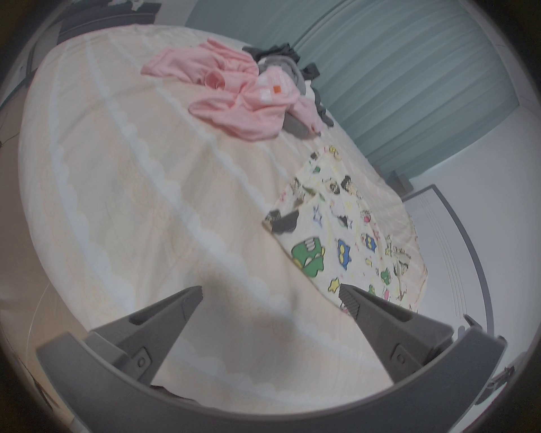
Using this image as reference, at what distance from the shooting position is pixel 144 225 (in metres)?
0.09

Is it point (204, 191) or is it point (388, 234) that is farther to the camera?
point (388, 234)

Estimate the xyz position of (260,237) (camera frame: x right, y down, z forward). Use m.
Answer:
(-0.009, 0.021, 0.146)

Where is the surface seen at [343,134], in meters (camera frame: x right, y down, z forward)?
(0.486, -0.542, 0.814)

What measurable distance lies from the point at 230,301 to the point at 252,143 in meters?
0.20

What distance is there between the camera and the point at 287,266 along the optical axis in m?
0.15

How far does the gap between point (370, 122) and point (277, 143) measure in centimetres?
144.9

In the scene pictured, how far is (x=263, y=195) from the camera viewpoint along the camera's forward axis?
170 mm

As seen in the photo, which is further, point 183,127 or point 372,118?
point 372,118

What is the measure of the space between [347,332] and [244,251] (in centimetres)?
19.9

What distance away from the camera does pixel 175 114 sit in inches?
5.37

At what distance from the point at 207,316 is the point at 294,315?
0.09 m

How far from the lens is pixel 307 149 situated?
0.995 ft

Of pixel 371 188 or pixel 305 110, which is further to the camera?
pixel 371 188

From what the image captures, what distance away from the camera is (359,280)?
0.672 feet

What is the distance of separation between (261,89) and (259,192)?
18.5 cm

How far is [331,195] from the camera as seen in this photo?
0.795ft

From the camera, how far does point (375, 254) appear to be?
11.37 inches

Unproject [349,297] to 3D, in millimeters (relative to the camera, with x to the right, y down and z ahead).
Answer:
(49, 49, 74)

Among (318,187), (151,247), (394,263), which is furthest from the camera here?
(394,263)

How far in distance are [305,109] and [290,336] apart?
0.37 metres

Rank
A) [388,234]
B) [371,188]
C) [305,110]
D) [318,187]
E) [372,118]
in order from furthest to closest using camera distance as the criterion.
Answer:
[372,118] → [371,188] → [388,234] → [305,110] → [318,187]

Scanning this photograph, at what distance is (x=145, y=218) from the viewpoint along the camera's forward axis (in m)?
0.09
